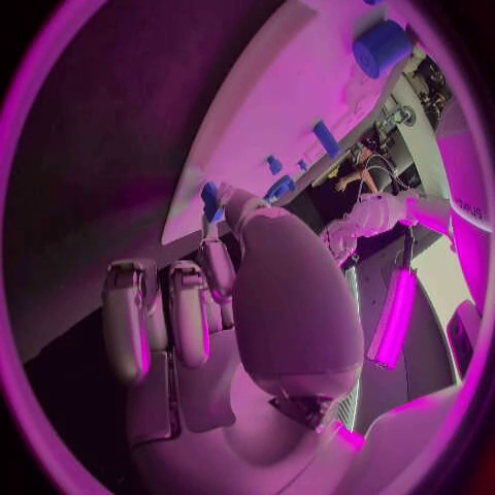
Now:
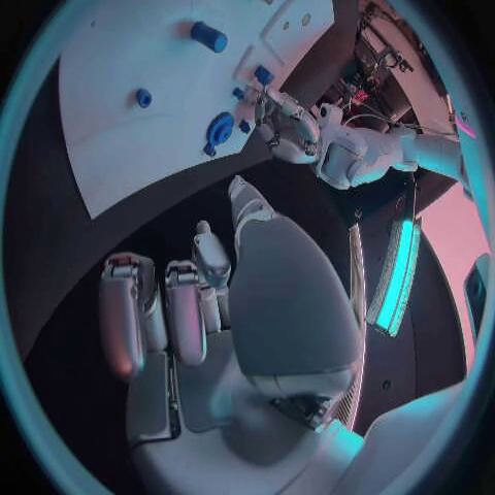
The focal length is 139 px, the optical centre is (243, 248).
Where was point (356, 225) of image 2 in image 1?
[352, 267]
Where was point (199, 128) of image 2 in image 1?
[268, 185]
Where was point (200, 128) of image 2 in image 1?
[268, 185]
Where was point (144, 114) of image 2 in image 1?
[255, 172]
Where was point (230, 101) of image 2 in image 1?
[293, 168]
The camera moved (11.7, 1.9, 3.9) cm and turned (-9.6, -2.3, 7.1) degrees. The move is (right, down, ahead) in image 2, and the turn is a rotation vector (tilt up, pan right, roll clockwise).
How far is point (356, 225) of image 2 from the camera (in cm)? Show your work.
Same point in image 1: (352, 267)
Lens distortion: too large to triangulate
Depth by eye ≈ 203.5 cm
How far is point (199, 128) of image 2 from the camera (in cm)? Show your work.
Same point in image 1: (268, 185)
Lens distortion: too large to triangulate
Depth by eye ≈ 19.5 cm
